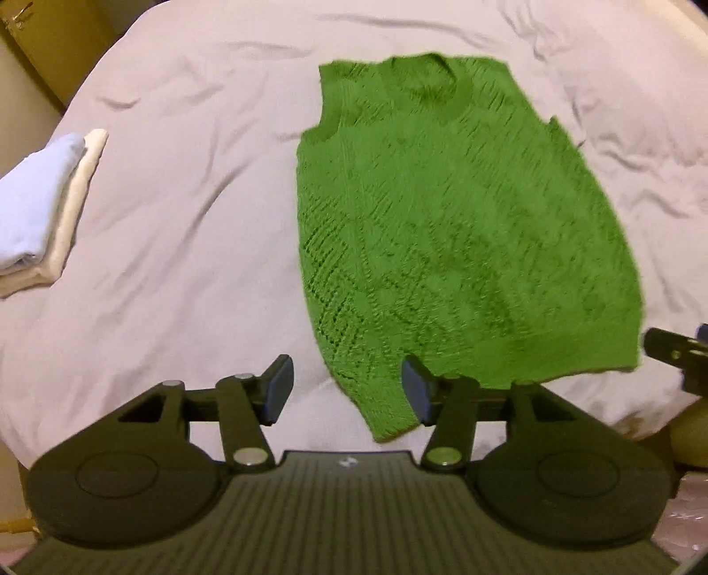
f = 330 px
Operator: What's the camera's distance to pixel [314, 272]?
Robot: Roughly 12.5 inches from the viewpoint.
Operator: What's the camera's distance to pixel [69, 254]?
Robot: Roughly 15.4 inches from the viewpoint.
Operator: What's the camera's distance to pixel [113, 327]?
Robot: Roughly 12.9 inches from the viewpoint.
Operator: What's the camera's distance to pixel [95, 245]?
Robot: Roughly 15.2 inches from the viewpoint.
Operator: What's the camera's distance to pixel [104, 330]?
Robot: Roughly 12.8 inches from the viewpoint.
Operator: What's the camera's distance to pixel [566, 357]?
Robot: Roughly 10.4 inches from the viewpoint.
